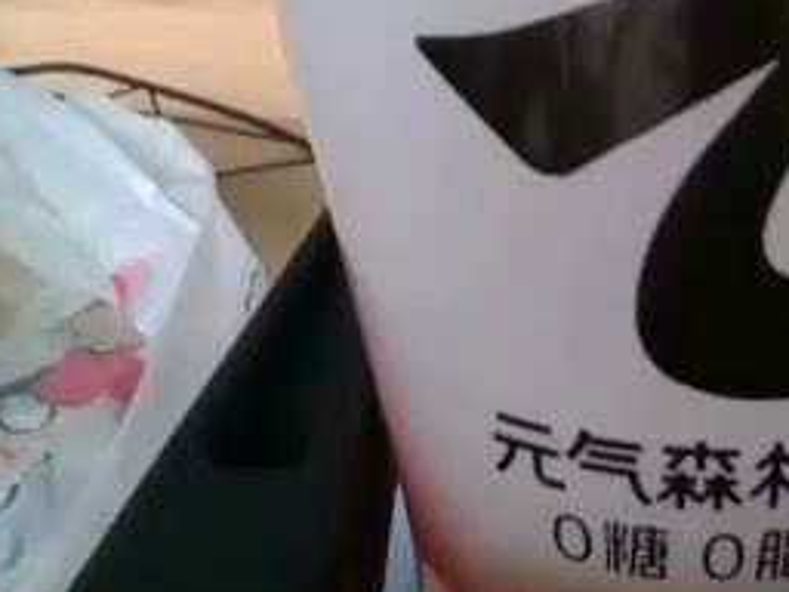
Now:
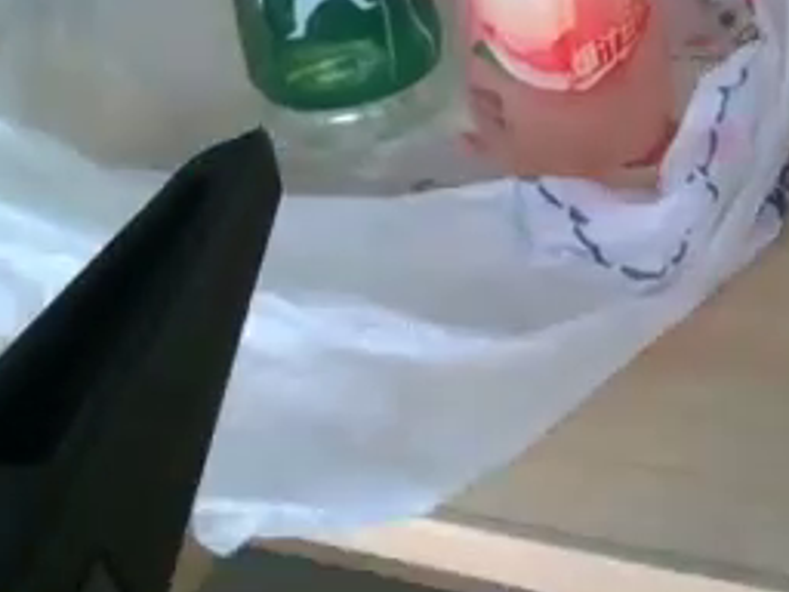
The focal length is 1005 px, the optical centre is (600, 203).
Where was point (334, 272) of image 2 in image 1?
out of view
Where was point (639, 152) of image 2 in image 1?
hidden
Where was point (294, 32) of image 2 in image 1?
out of view
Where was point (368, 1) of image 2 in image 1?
out of view
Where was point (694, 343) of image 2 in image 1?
out of view
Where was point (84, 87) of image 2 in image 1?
out of view
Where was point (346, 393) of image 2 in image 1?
out of view
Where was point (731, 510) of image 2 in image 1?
out of view
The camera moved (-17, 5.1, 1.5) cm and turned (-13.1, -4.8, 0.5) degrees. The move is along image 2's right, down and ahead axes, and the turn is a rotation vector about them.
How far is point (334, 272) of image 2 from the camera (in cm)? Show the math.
Match in image 1: out of view, so can't triangulate
Depth: about 24.6 cm
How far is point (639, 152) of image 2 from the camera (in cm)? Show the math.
Match in image 1: hidden, so can't triangulate
Depth: about 32.0 cm
